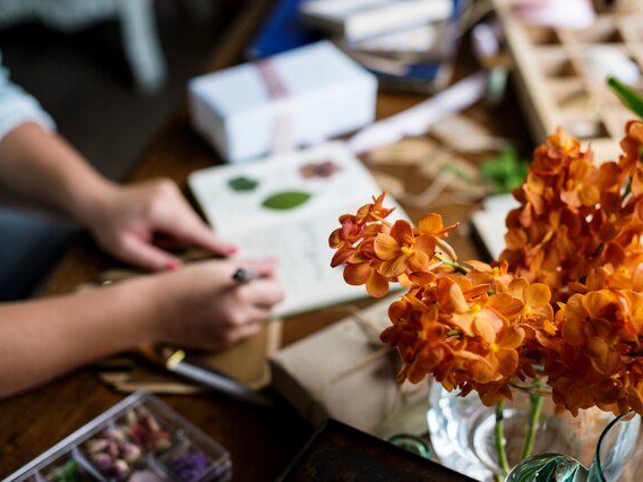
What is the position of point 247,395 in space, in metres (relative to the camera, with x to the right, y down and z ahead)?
(-0.07, 0.14, 0.69)

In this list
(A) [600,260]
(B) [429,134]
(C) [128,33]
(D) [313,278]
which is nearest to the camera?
(A) [600,260]

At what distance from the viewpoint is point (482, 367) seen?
0.39 meters

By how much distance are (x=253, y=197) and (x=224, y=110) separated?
0.40 feet

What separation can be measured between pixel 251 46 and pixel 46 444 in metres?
0.73

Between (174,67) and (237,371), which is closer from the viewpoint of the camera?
(237,371)

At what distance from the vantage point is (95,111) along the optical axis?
251 centimetres

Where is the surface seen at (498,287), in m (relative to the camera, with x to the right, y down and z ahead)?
(0.10, 0.03, 0.44)

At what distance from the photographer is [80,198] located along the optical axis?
923mm

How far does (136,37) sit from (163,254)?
73.6 inches

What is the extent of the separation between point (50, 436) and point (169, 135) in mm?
504

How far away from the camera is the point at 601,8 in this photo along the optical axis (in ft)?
3.85

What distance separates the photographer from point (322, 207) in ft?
3.00

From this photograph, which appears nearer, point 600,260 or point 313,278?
point 600,260

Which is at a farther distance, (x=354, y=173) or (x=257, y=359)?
(x=354, y=173)

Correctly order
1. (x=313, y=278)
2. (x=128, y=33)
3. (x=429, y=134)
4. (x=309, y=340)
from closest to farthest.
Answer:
(x=309, y=340)
(x=313, y=278)
(x=429, y=134)
(x=128, y=33)

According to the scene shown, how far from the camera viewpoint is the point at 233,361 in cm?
73

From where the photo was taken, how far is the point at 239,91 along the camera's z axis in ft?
3.30

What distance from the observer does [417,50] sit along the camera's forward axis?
45.2 inches

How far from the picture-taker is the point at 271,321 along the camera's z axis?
780 mm

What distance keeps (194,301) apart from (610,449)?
0.42 metres

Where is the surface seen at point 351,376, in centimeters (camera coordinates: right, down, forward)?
(3, 11, 65)

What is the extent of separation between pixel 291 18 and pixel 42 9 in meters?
1.48
